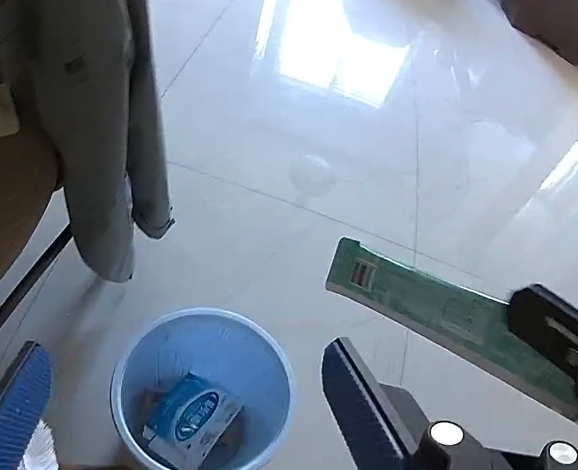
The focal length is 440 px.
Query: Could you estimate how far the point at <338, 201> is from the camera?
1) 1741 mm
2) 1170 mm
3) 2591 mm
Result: 2
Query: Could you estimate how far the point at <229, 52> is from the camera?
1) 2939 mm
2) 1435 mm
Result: 2
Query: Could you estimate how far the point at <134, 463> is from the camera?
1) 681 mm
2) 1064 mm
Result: 1
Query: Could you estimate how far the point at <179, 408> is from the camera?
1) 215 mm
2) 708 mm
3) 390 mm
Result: 2
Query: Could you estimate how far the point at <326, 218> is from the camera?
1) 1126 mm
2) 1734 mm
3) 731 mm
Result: 1
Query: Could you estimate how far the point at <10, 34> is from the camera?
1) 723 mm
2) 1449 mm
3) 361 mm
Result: 3
